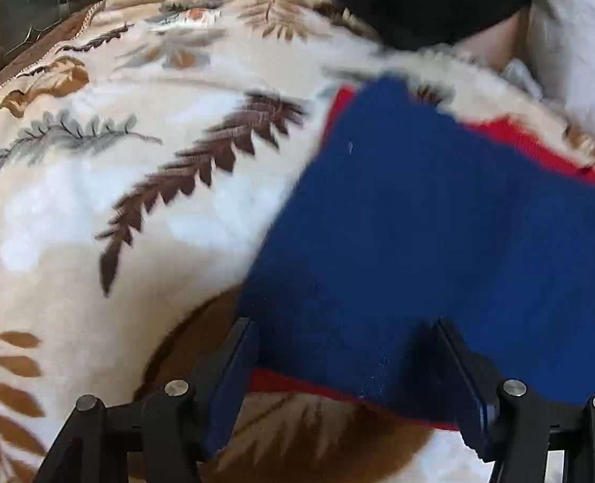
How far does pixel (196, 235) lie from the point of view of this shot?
About 17.2 cm
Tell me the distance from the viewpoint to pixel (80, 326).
About 13.2 cm
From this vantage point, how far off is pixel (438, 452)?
About 11.3 cm
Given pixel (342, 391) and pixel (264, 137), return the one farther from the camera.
Pixel (264, 137)
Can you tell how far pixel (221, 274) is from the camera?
About 16.0 cm
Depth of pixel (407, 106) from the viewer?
About 22.6 cm
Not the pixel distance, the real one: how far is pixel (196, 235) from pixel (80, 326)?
About 8.1 cm
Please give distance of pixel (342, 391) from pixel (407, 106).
About 20.7 cm
